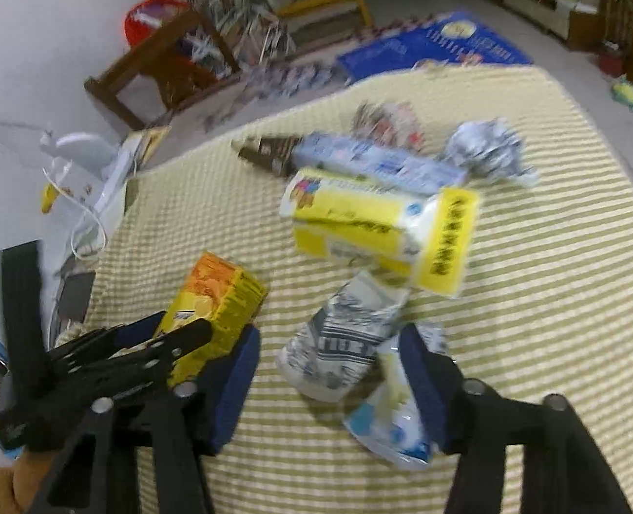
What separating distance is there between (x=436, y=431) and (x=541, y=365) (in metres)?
0.144

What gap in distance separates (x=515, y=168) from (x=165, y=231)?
386mm

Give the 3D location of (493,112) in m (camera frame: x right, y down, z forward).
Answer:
(0.187, -0.154, 0.251)

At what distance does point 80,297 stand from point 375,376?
454 millimetres

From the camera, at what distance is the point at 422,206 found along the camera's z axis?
0.174m

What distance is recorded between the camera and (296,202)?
222 mm

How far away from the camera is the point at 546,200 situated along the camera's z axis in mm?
195

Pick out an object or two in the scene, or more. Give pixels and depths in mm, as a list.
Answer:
- pale blue pack (379, 162): 210 mm
- crushed blue-and-white paper cup (337, 341): 162 mm
- pale blue wrapper (389, 420): 148 mm

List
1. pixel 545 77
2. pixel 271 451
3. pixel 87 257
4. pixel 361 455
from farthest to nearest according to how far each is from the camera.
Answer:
pixel 87 257
pixel 545 77
pixel 271 451
pixel 361 455

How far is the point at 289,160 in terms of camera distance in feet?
0.960

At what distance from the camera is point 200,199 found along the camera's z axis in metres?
0.354

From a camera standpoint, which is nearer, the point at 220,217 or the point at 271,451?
the point at 271,451

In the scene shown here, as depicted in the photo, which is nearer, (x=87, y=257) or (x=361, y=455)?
(x=361, y=455)

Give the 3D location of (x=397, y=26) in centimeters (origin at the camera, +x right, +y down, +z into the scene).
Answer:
(14.9, -43.8, 42.7)

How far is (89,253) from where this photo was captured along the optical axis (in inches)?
15.02

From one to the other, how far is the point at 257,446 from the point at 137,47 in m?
0.925

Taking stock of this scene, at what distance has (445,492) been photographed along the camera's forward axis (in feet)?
0.443

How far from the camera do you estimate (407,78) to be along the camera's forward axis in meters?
0.309
